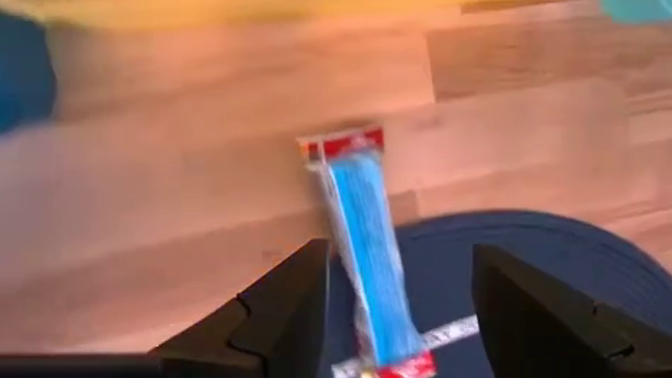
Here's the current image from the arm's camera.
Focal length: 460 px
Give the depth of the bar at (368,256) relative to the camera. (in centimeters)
22.9 centimeters
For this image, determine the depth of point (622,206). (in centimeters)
27.1 centimeters
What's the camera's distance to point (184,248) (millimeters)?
239 millimeters
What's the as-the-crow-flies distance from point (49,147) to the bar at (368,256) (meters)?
0.159 meters
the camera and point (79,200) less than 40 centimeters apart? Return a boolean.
True
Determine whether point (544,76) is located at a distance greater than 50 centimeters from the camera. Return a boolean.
False
